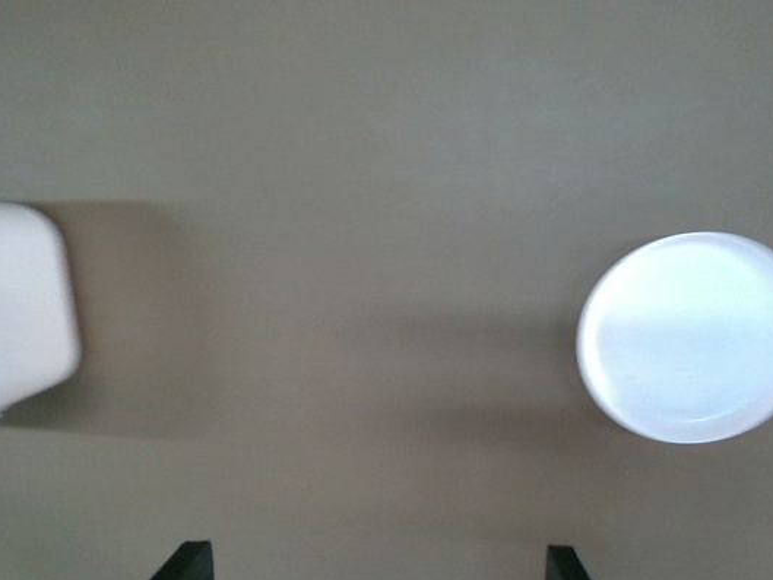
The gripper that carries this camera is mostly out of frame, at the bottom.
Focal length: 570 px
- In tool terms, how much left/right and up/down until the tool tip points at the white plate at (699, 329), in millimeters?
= right 254, up 42
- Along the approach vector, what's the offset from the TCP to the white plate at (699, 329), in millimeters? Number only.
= 329
